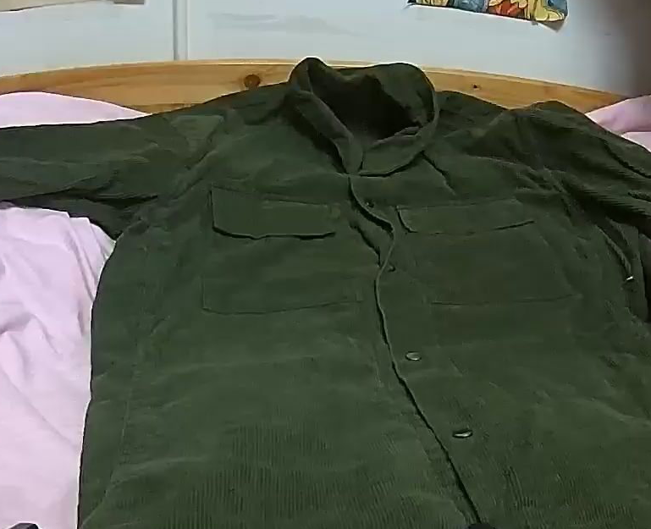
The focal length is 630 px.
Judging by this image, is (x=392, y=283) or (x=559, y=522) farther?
(x=392, y=283)

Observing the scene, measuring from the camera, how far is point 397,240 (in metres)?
0.639

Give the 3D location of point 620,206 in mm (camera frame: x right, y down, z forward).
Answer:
(306, -70, 608)

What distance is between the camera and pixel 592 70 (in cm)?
87.6

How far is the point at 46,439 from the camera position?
0.358 meters

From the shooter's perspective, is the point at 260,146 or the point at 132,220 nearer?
the point at 132,220

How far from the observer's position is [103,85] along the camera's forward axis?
2.477 ft

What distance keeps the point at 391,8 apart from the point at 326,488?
702 mm

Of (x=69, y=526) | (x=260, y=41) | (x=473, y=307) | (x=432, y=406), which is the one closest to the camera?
(x=69, y=526)

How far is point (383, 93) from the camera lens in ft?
2.428

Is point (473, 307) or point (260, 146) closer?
point (473, 307)

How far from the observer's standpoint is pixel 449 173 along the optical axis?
73.6 centimetres

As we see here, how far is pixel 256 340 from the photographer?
490 millimetres

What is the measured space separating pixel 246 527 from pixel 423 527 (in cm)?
9.1

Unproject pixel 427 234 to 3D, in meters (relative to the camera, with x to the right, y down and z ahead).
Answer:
(0.104, -0.033, 0.648)

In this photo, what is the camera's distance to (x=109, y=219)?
57.3cm

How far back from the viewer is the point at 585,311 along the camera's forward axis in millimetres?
550

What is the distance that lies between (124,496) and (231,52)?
67.1 centimetres

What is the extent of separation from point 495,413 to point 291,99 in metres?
0.493

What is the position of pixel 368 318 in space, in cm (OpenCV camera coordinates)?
(3.7, 4.5, 53.5)

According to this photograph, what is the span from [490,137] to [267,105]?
27.7cm

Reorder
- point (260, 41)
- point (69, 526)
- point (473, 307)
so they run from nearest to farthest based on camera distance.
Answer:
point (69, 526)
point (473, 307)
point (260, 41)

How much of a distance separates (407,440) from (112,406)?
0.632 ft
